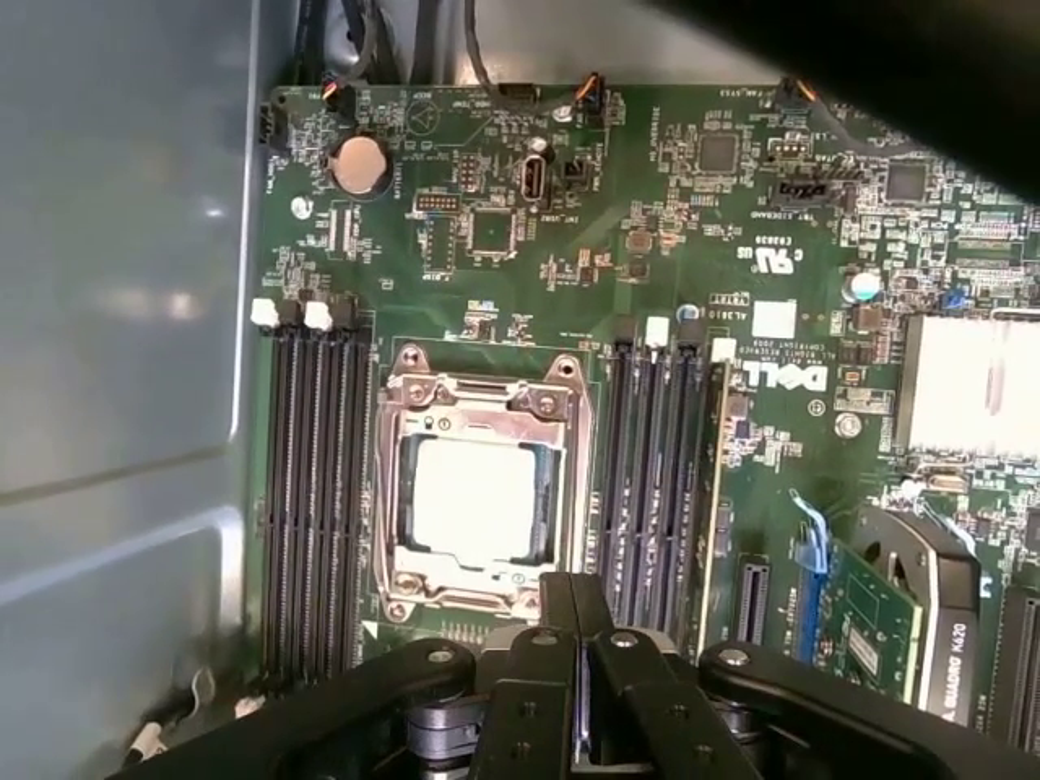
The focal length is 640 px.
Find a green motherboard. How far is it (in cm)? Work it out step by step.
Pixel: (676, 288)
Edges: (259, 371), (925, 410)
Apparent span = sqrt((925 - 259)**2 + (410 - 371)**2) = 667 px
Physical span ~ 22.5 cm
Distance = focal length * physical span / apparent span = 640 * 22.5 / 667 = 21.6 cm
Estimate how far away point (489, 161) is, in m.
0.222
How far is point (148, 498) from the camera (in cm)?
19.9
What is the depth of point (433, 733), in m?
0.101
